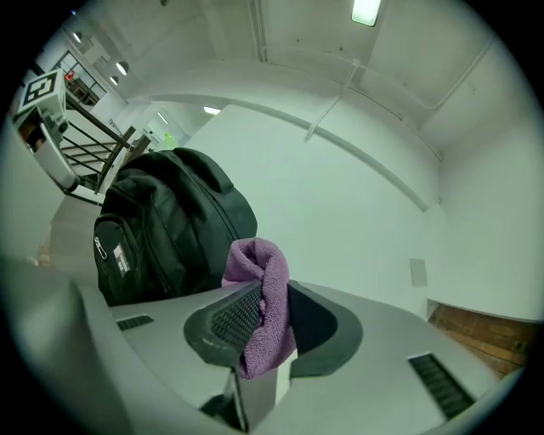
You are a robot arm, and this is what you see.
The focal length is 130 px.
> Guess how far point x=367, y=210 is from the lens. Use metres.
approximately 0.783 m
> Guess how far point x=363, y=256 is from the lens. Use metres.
approximately 0.725 m
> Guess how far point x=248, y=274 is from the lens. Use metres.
approximately 0.100 m
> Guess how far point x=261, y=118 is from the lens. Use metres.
approximately 1.018 m
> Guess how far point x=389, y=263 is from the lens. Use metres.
approximately 0.693 m
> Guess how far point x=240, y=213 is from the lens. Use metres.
approximately 0.206 m
